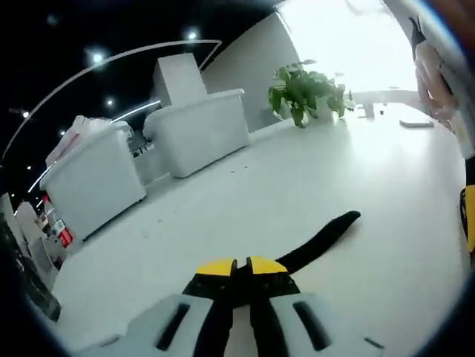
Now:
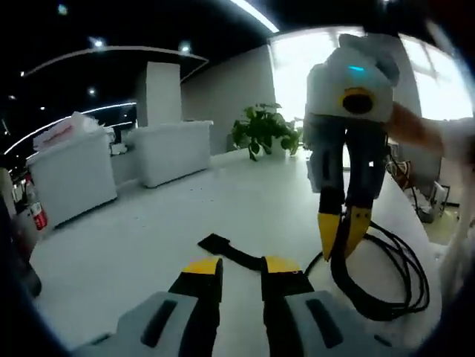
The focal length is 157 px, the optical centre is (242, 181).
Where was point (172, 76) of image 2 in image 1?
[188, 65]
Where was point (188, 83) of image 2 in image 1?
[207, 69]
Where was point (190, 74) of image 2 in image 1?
[206, 60]
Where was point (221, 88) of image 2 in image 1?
[243, 65]
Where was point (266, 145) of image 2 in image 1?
[311, 108]
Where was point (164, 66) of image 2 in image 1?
[176, 58]
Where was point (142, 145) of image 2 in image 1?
[163, 131]
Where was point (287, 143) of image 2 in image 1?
[333, 102]
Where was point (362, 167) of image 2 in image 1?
moved
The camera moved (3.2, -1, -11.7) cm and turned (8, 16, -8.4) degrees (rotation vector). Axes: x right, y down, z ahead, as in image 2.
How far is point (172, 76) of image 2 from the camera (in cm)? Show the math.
In image 1: (188, 65)
Lens distortion: too large to triangulate
Depth: about 232.5 cm
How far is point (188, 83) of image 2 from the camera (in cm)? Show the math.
In image 1: (207, 69)
Lens distortion: too large to triangulate
Depth: about 339.2 cm
